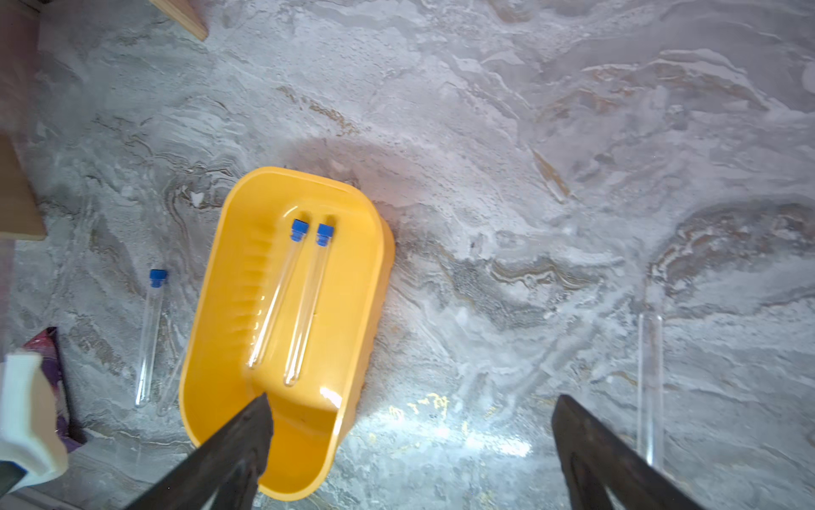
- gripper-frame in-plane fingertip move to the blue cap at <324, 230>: left by 88 mm / down by 26 mm
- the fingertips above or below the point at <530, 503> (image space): above
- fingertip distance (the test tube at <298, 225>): 246 mm
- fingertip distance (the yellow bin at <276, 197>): 260 mm
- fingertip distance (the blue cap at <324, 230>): 224 mm
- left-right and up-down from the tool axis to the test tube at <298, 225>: left by 117 mm / down by 24 mm
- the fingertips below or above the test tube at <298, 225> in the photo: below
